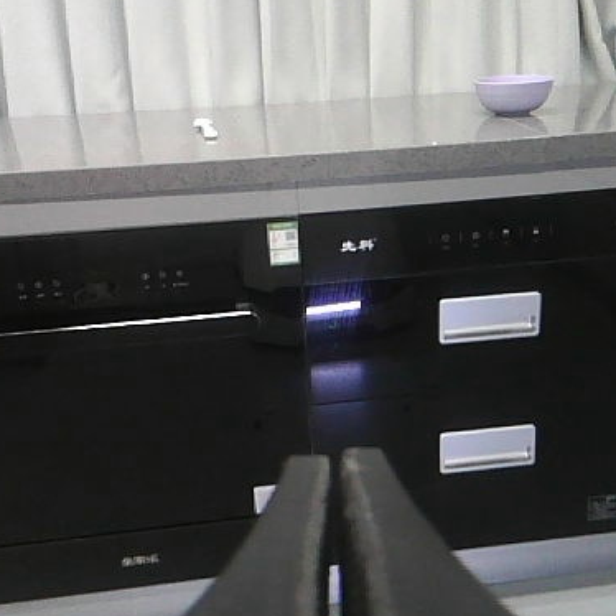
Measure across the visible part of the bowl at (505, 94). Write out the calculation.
Actual size ≈ 11.2 cm
Edges: (478, 94), (547, 94)
Apparent size = 547 - 478 = 69 px
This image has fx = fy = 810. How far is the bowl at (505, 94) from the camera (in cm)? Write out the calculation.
Distance = focal length * actual size / apparent size = 810 * 11.2 / 69 = 131.5 cm
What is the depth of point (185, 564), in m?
1.360
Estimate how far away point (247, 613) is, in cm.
7.6
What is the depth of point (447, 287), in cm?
125.8
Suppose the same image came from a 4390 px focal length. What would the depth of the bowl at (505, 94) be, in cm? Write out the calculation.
Distance = focal length * actual size / apparent size = 4390 * 11.2 / 69 = 712.6 cm
